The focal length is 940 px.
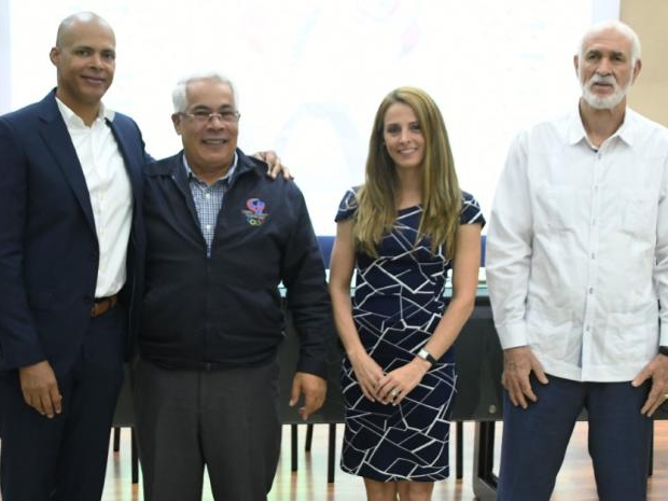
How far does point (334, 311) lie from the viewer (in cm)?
249

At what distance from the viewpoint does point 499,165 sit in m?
5.87

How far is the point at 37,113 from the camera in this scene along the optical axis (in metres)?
2.26

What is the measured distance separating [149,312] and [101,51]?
637 mm

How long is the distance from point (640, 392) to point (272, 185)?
1.05 metres

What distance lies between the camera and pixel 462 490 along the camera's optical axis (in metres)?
3.79

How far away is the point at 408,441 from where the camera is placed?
2.41 m

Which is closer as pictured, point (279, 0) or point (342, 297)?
point (342, 297)

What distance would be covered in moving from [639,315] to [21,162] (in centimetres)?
151

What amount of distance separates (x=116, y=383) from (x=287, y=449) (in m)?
2.07

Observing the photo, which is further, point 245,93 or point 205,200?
point 245,93

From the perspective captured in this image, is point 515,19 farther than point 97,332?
Yes

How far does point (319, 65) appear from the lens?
571 cm

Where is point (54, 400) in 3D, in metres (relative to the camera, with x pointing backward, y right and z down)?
(-2.23, -0.65, 0.35)

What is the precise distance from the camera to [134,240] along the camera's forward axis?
232cm

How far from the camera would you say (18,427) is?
2270 millimetres

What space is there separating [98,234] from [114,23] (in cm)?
355

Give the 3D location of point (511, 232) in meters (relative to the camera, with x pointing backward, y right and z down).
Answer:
(-2.34, 0.44, -0.05)

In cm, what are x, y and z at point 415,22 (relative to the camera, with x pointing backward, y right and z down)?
(-575, 50, -140)

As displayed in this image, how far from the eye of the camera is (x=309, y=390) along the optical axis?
7.91 ft

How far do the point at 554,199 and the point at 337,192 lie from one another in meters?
3.57
